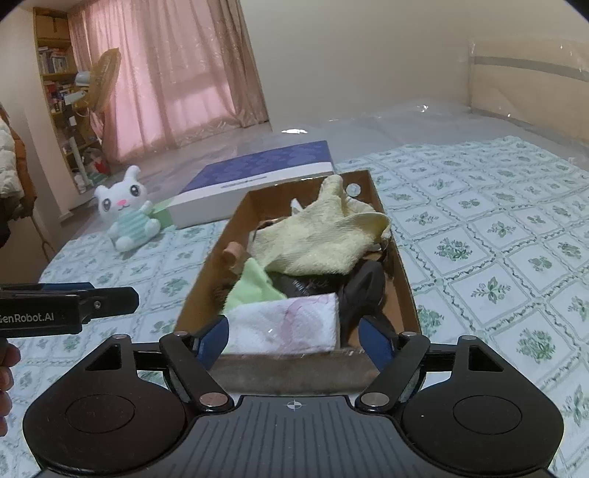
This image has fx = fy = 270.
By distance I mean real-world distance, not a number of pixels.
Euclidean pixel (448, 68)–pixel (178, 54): 1846 mm
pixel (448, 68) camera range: 1119 mm
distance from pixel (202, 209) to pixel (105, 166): 1948 mm
